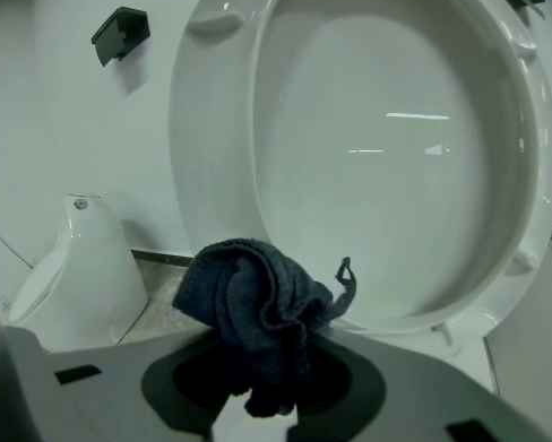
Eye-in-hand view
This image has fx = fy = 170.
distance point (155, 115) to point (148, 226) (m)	0.564
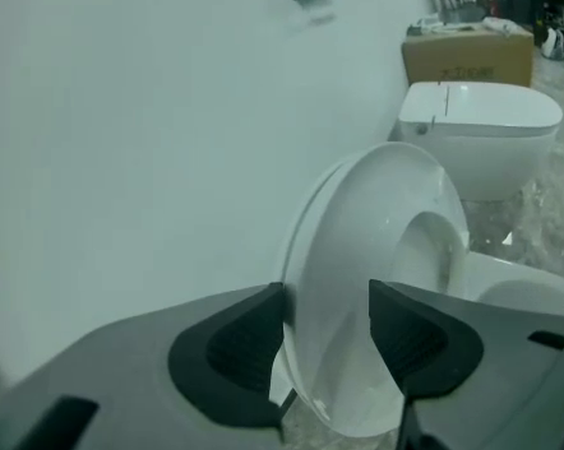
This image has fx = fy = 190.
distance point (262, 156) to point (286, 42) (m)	0.289
